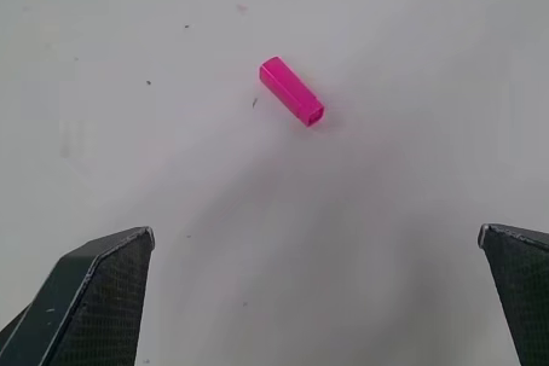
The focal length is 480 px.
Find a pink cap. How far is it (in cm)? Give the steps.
Position in the image: (278, 77)
Edge pixels: (264, 63), (319, 118)
Size in the image = √((319 − 264)² + (118 − 63)²) = 78 px
Actual size ≈ 3.0 cm
Depth = focal length × actual size ÷ size in the image = 480 × 3.0 ÷ 78 = 18.5 cm
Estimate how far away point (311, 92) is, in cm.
18.1
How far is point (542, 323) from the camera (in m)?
0.082
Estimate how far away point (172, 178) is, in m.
0.180
